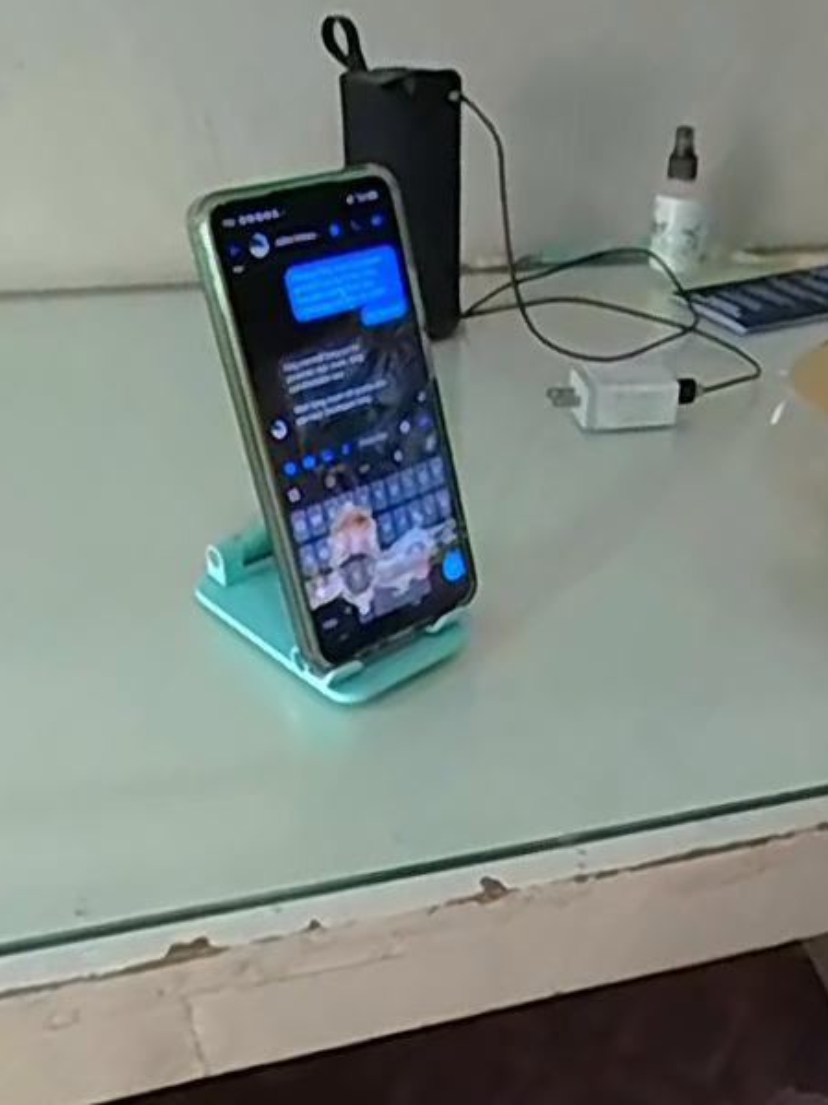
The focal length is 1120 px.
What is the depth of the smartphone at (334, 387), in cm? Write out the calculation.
Edge pixels: (285, 180), (383, 648)
Actual span across the line of sight ≈ 17.2 cm
Span in pixels = √((383 − 285)² + (648 − 180)²) = 478 px
Depth = focal length × actual span ÷ span in pixels = 1120 × 17.2 ÷ 478 = 40.3 cm
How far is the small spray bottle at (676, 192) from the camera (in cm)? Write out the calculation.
Edge pixels: (693, 127), (674, 275)
Actual span across the line of sight ≈ 11.5 cm
Span in pixels = √((693 − 674)² + (275 − 127)²) = 149 px
Depth = focal length × actual span ÷ span in pixels = 1120 × 11.5 ÷ 149 = 86.4 cm
